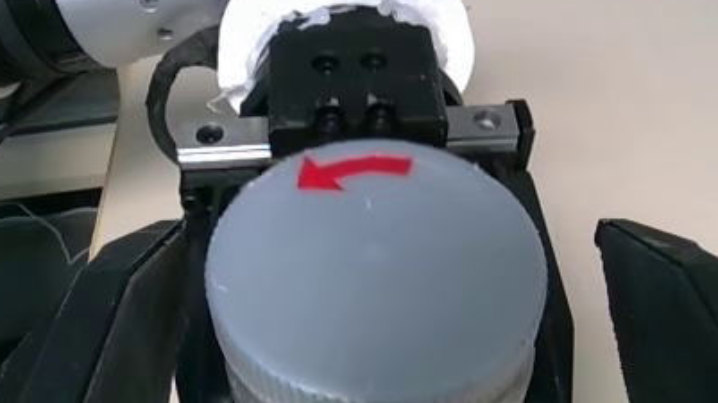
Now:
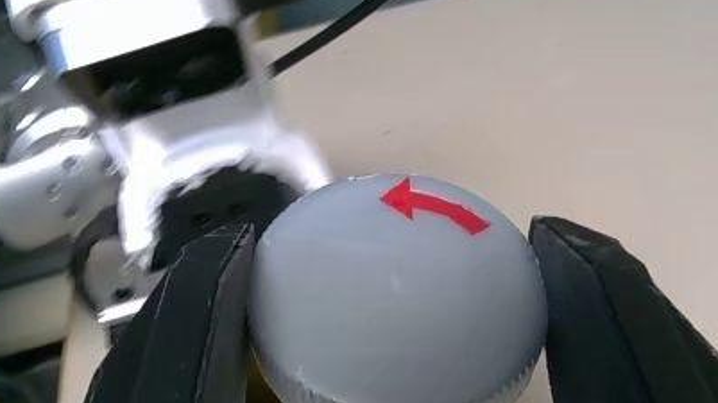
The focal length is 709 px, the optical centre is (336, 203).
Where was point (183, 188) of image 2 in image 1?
[305, 22]
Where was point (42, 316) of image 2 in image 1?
[82, 163]
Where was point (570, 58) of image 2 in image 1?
out of view
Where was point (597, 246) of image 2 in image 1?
on the gripper
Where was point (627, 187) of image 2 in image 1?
out of view
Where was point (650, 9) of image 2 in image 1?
out of view
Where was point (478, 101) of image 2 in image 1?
out of view
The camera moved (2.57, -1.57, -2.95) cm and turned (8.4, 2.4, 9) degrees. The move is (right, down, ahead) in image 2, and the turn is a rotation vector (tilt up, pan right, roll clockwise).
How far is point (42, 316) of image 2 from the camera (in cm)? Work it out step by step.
In image 1: (82, 163)
Lens distortion: small
With the camera's turn undone = (82, 163) rotated by (-8.4, -2.4, -9) degrees = (51, 311)
Disparity in x = 51 - 42 = 9 px, too small to triangulate
Estimated depth: about 107.5 cm
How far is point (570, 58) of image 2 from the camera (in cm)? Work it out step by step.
In image 1: out of view, so can't triangulate
Estimated depth: about 56.3 cm
